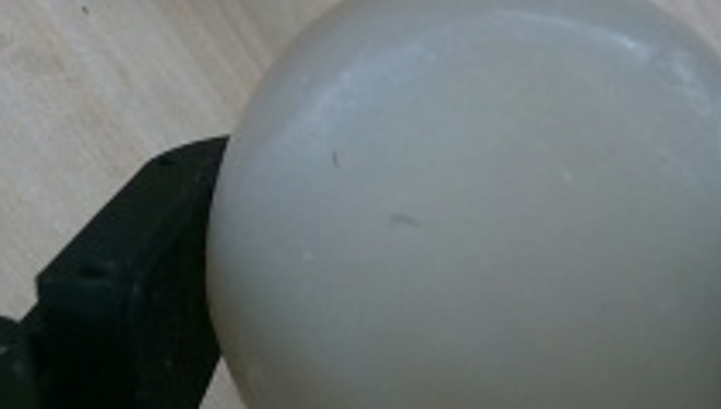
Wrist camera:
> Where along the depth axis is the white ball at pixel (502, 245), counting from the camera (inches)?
around 2.9 inches
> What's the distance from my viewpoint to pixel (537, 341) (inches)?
around 3.0 inches
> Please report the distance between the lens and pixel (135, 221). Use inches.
around 3.0 inches
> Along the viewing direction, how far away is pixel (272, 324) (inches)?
around 3.1 inches
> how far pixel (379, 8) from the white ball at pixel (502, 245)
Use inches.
around 1.0 inches
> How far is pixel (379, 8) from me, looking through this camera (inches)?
around 2.9 inches
